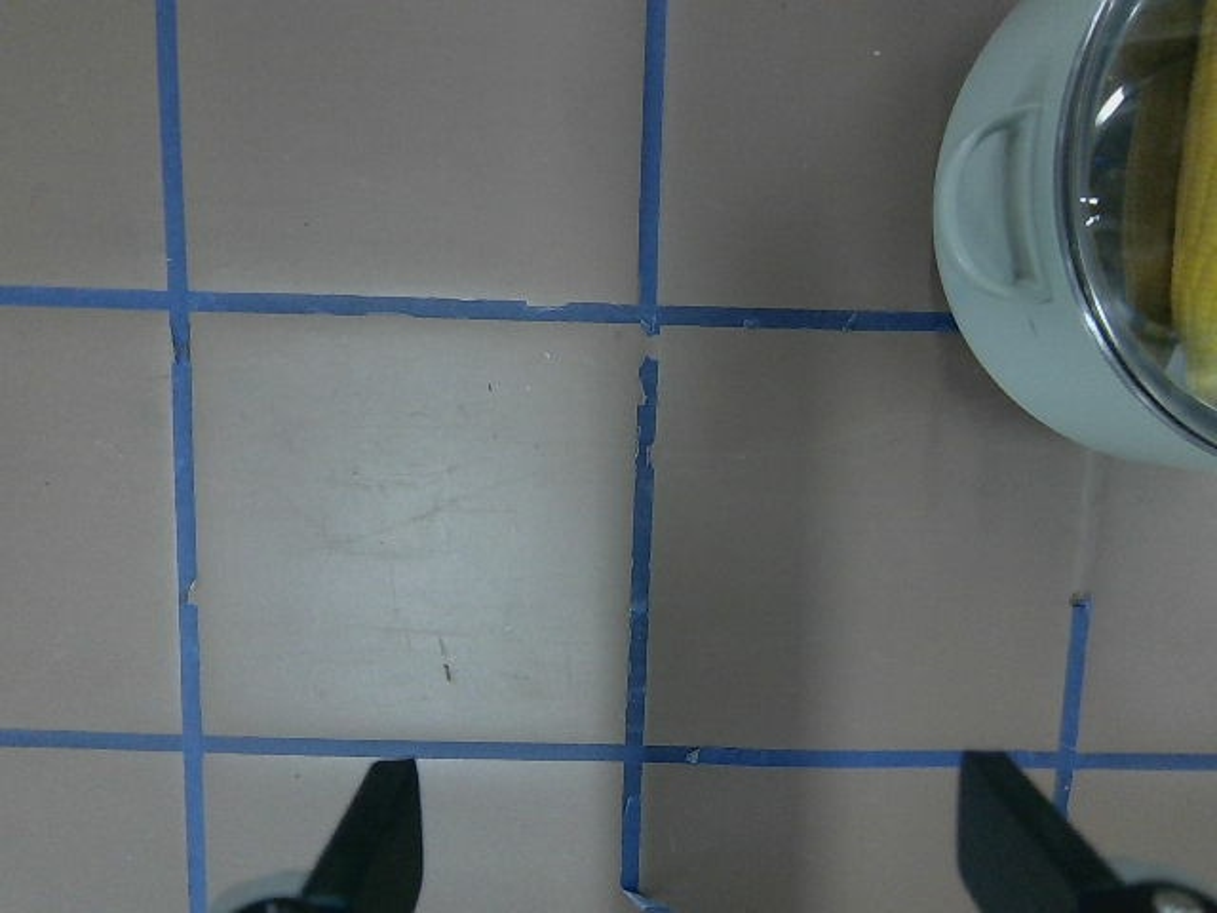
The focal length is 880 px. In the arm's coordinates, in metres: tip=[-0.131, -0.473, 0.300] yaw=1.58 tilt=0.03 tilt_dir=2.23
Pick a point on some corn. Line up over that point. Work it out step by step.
Corn: at (1193, 271)
Where the gripper would land: (628, 514)
Gap right in the picture ≈ 0.241 m
Gap up in the picture ≈ 0.113 m
Picture right, in the arm's axes = (cos(yaw), sin(yaw)) = (cos(1.58), sin(1.58)) = (-0.009, 1.000)
Picture up, in the arm's axes = (-sin(yaw), cos(yaw)) = (-1.000, -0.009)
Move = gap right × picture right + gap up × picture up = 0.241 × (-0.009, 1.000) + 0.113 × (-1.000, -0.009) = (-0.115, 0.240) m
New position = tip + move = (-0.131, -0.473) + (-0.115, 0.240) = (-0.246, -0.233) m
Distance to move = √((-0.115)² + 0.240²) = 0.266 m
Lined up already (within 0.02 m)? 0.266 ≥ 0.02, so no
